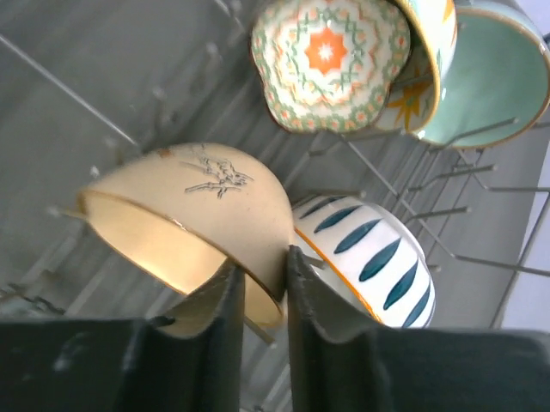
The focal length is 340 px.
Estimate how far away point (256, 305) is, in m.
0.155
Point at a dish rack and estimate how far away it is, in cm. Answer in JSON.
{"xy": [418, 180], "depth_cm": 35.6}
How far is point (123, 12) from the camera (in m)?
0.225
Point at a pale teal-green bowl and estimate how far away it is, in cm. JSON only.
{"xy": [497, 81], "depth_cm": 25.4}
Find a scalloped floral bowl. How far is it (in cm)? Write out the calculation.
Location: (329, 56)
Endpoints: (257, 66), (402, 66)
Apparent span = 402 - 257 = 145 px
True span ≈ 8.7 cm
Distance = focal length · true span / apparent span = 340 · 8.7 / 145 = 20.4 cm
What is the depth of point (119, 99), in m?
0.227
